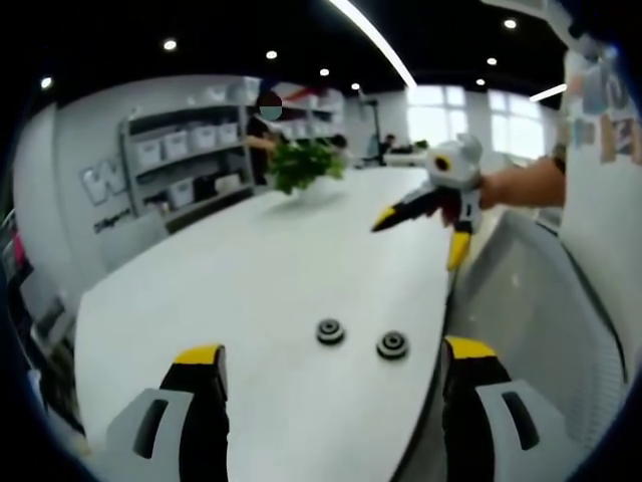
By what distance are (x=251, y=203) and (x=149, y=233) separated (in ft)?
2.12

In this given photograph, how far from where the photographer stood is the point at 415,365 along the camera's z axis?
0.24m

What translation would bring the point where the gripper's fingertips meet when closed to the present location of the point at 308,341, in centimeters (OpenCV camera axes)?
(-3.5, 8.7, 18.5)

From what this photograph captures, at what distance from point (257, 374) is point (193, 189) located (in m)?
2.40

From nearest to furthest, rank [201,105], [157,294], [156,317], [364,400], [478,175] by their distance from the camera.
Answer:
[364,400], [478,175], [156,317], [157,294], [201,105]

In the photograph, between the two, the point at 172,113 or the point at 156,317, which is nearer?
the point at 156,317

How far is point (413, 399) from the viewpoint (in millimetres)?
193

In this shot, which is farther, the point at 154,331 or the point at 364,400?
the point at 154,331

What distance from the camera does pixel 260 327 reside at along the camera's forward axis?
33.4 centimetres

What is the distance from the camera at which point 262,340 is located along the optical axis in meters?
0.31

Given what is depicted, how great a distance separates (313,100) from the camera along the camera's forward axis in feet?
10.44

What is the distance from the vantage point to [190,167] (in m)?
2.23

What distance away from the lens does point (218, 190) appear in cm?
224.9

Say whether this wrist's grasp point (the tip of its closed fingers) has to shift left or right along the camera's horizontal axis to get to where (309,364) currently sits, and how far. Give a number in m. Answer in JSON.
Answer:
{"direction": "left", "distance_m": 0.031}

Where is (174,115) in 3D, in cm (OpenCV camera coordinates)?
(-162.9, -136.9, 147.5)

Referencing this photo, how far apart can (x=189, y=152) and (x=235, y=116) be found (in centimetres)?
98.7

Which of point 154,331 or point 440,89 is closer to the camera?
point 154,331

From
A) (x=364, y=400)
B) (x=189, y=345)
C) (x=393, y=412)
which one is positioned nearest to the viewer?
(x=393, y=412)

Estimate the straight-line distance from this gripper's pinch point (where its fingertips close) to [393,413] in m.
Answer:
0.17

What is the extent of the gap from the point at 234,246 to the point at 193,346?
412mm

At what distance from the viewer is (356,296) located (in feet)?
1.25

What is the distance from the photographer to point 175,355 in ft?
0.88

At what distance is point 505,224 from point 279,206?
3.114 feet

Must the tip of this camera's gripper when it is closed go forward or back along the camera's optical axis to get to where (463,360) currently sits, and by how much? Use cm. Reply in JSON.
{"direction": "back", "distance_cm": 4.1}

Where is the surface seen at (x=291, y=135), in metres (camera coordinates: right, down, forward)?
(-0.613, -1.811, 3.103)

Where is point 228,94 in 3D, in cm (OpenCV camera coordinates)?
(-132.6, -199.1, 204.8)

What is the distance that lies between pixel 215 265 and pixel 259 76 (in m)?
3.64
